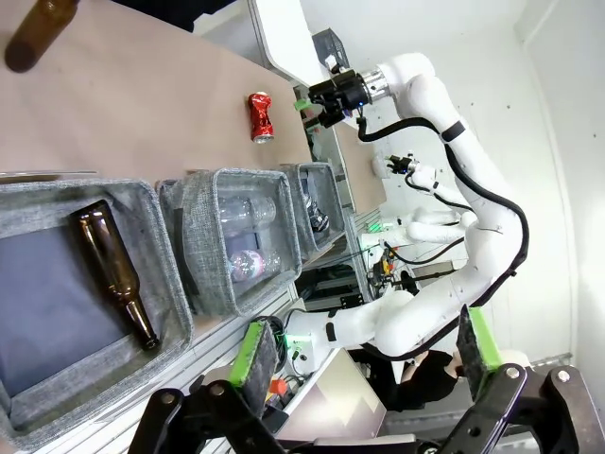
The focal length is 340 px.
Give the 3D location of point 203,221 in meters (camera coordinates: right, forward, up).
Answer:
(-0.136, 0.460, 0.014)

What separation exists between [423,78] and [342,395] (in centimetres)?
99.6

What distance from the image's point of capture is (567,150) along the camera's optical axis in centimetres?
243.6

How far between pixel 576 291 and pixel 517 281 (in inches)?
28.90

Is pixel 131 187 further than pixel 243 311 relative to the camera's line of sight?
No

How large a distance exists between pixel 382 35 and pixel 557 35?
165.2 cm

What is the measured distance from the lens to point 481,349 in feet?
0.332

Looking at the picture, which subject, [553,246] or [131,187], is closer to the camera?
[131,187]

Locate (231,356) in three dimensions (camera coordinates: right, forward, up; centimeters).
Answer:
(-17.5, 78.9, -30.3)

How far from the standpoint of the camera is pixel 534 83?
2.593 meters

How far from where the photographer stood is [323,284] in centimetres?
234.6

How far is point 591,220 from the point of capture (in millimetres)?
2283

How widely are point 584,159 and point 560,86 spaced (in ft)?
2.184

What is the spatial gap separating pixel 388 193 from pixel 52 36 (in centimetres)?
329.2

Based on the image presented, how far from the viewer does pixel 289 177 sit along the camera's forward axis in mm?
799

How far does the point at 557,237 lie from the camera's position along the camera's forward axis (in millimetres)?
2788

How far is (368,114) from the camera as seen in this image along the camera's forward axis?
134.63 inches

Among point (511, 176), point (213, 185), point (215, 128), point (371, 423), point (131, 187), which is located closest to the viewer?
point (131, 187)

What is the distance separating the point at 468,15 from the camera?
240.5 cm

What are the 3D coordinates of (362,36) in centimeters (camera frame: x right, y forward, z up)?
(57.4, 288.6, 187.4)

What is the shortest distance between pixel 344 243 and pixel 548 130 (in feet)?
8.033

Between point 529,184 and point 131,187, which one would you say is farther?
point 529,184

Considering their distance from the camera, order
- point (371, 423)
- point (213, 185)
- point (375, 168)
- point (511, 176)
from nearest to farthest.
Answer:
point (213, 185) → point (371, 423) → point (375, 168) → point (511, 176)
